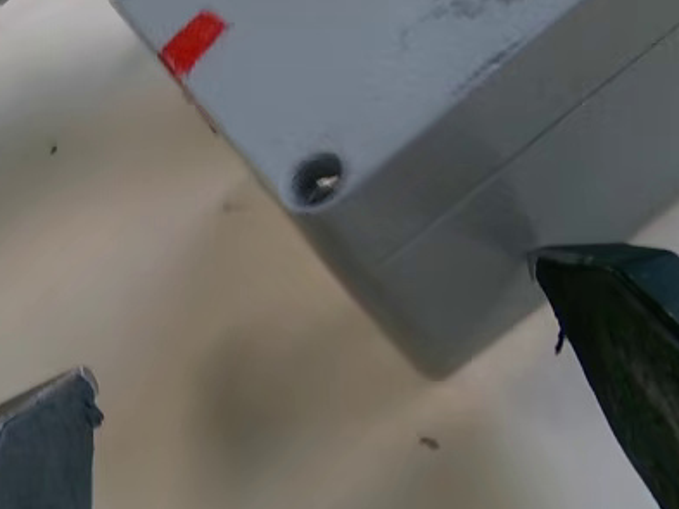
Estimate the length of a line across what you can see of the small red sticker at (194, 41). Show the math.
Actual size ≈ 1.2 cm
Opposite edges: (167, 69), (218, 17)
Size in the image = √((218 - 167)² + (69 - 17)²) = 73 px
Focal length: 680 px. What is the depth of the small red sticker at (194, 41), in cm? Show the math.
Distance from the camera = focal length × actual size / size in the image = 680 × 1.2 / 73 = 11.2 cm
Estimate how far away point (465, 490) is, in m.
0.124
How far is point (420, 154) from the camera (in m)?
0.086
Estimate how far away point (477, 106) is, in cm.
8.5
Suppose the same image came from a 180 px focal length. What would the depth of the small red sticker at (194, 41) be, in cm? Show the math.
Distance from the camera = focal length × actual size / size in the image = 180 × 1.2 / 73 = 3.0 cm
